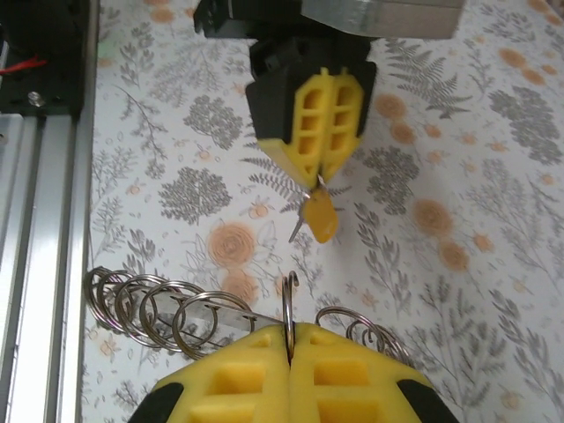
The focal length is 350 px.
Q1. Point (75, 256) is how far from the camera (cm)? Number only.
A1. 27.2

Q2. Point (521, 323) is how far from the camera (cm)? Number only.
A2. 29.6

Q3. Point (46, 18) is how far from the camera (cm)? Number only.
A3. 32.1

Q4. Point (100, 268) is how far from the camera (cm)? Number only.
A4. 19.8

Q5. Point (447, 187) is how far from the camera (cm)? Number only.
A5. 35.7

